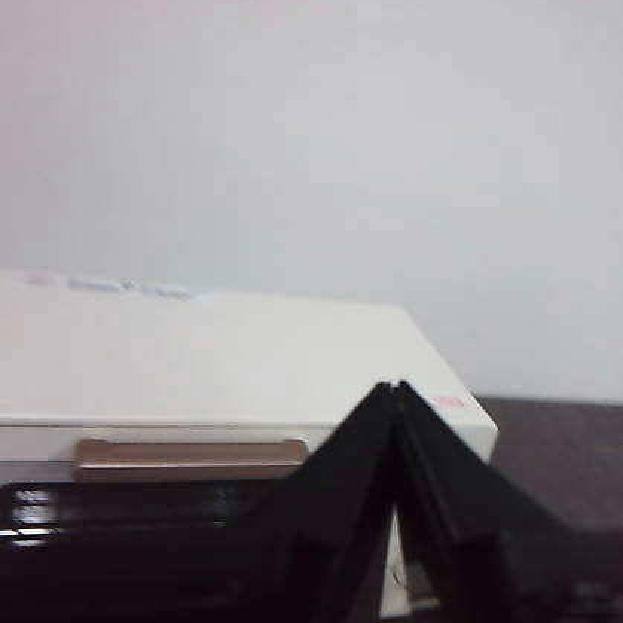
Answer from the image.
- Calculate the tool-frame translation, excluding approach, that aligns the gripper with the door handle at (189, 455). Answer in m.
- 0.121 m left, 0.174 m down
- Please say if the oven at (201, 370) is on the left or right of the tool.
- left
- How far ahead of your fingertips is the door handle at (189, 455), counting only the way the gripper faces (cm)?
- around 23.1 cm
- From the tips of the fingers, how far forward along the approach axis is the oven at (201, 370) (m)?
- around 0.302 m
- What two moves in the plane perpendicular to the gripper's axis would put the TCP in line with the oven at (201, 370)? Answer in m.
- 0.131 m left, 0.157 m down
